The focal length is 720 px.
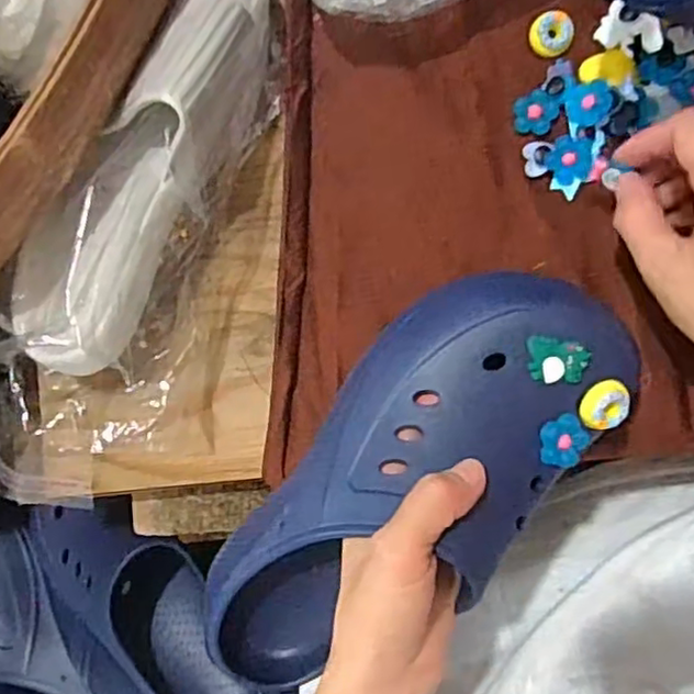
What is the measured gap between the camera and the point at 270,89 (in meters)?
0.449

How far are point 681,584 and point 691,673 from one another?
0.055 metres

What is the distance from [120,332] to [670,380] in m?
0.307

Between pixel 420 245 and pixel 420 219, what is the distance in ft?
0.052

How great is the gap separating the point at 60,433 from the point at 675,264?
35.1 cm

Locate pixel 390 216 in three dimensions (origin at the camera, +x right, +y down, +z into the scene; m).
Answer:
(0.025, -0.078, 0.440)

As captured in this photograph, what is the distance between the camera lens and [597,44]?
424 mm

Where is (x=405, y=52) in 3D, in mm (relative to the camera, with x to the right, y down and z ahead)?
(35, -180, 450)

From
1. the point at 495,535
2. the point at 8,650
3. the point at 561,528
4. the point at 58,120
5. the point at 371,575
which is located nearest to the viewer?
the point at 371,575

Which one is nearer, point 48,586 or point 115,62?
point 115,62

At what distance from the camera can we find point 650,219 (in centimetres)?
35.6

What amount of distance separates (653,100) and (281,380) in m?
0.258

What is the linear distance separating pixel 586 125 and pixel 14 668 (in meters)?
0.584

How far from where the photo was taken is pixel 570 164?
41.0 cm

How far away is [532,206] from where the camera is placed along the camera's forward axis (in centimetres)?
42.2

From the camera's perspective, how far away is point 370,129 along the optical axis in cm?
44.6

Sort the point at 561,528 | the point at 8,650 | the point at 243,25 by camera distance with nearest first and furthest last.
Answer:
the point at 243,25 → the point at 561,528 → the point at 8,650

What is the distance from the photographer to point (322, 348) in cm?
42.9

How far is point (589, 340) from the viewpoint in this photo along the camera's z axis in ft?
1.103

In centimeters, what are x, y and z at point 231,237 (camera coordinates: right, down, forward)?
(-7.3, -6.7, 44.4)

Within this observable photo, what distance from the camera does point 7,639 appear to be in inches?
22.78

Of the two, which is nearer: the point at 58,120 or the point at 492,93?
the point at 58,120

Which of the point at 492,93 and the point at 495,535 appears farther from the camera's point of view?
the point at 492,93
